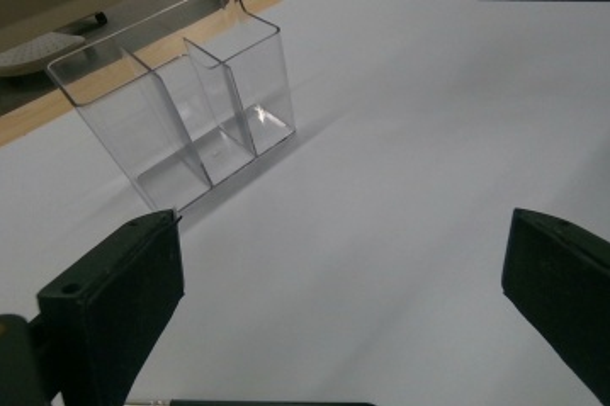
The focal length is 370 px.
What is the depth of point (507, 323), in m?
0.19
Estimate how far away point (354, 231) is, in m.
0.24
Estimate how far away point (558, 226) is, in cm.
8.2
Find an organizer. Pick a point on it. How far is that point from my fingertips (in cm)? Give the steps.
Where the fingertips would meet: at (336, 228), depth: about 11.4 cm
Organizer: at (175, 87), depth: about 20.5 cm
Ahead = object depth - fingertip depth = 20.5 - 11.4 = 9.1 cm
Right of the fingertips: about -8.2 cm
Down from the fingertips: about -7.3 cm
Distance = sqrt(ahead^2 + right^2 + down^2) = sqrt(9.1^2 + (-8.2)^2 + (-7.3)^2) = 14.3 cm
